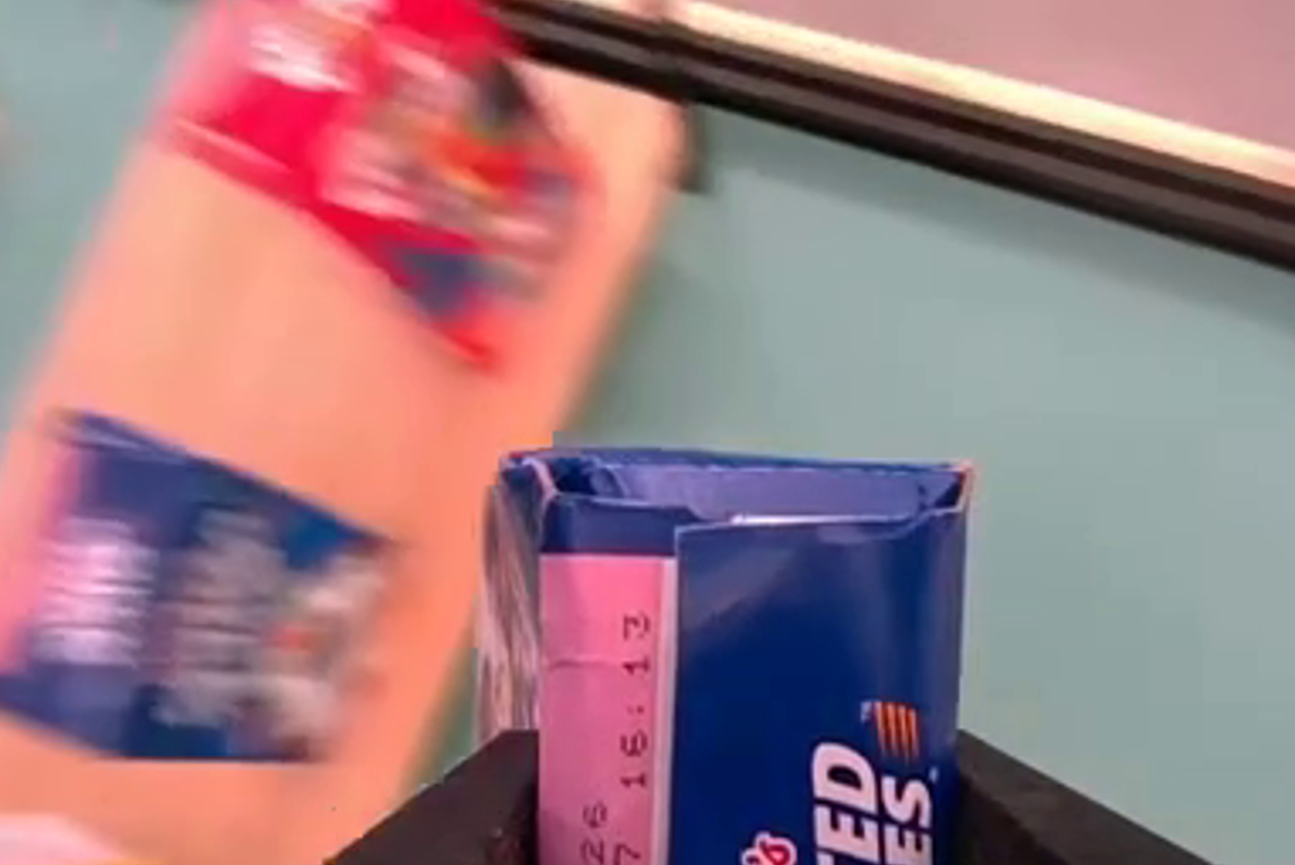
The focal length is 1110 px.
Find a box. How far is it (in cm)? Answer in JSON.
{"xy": [723, 588], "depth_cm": 9.0}
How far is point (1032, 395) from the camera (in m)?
0.373
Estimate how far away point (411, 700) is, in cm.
35.9
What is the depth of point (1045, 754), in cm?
35.3
